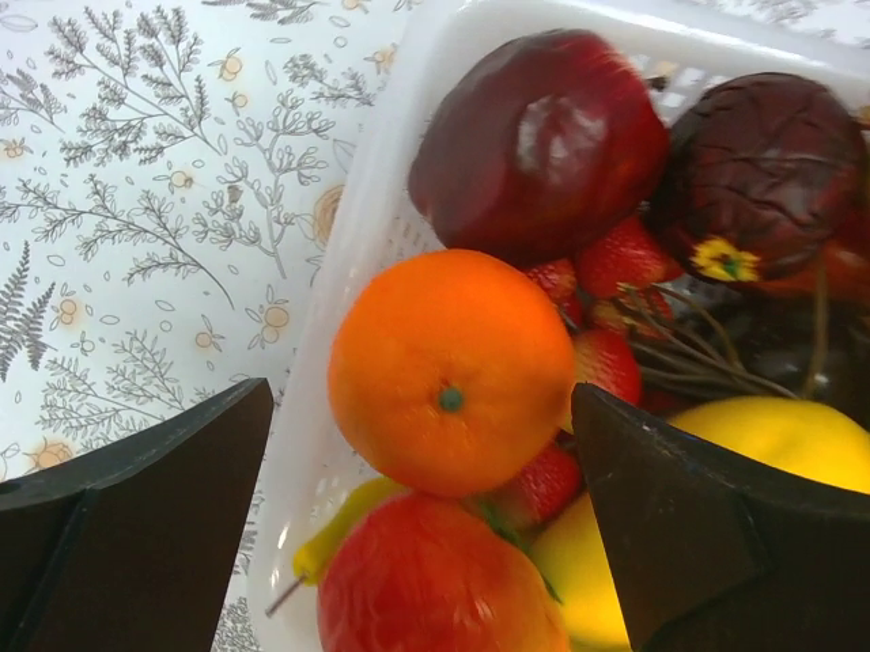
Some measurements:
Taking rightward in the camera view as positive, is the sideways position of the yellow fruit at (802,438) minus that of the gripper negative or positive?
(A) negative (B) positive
(B)
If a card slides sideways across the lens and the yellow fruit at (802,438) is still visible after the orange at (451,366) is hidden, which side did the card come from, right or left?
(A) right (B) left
(B)
